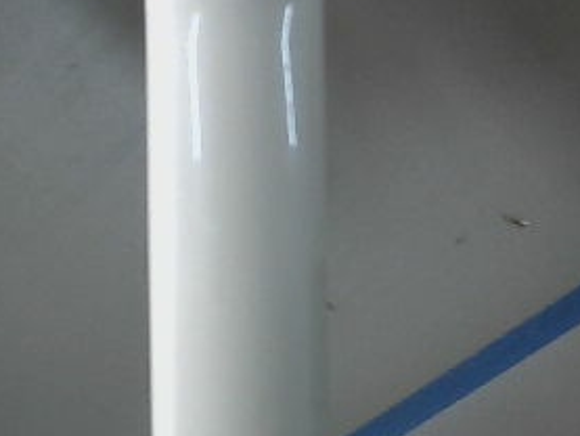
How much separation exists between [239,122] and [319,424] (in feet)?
0.137

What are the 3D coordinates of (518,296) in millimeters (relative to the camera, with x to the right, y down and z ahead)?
(60, 21, 270)

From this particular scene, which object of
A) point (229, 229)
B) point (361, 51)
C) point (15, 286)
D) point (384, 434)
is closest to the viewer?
point (229, 229)

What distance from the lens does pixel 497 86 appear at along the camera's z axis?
245mm

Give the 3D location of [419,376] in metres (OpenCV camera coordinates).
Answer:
(0.036, 0.044, 0.279)

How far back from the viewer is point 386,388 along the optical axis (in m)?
0.280

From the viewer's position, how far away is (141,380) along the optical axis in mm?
275

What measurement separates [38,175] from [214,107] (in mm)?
133

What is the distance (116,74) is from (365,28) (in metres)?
0.062

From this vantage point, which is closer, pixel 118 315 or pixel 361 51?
pixel 361 51

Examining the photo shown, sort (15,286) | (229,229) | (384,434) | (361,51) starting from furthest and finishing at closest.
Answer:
(384,434), (15,286), (361,51), (229,229)

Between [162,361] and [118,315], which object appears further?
[118,315]

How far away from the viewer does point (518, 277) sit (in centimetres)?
26.7

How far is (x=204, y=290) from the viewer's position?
127 millimetres

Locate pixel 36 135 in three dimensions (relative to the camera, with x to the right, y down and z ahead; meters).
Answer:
(-0.065, -0.021, 0.242)

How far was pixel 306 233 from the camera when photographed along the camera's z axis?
0.427ft

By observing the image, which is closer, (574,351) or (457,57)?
(457,57)

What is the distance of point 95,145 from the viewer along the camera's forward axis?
0.244 m

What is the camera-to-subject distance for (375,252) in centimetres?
26.2

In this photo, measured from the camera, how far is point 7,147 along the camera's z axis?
0.242m

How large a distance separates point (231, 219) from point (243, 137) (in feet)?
0.035

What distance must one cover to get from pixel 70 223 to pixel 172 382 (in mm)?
132

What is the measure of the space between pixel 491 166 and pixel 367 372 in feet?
0.223
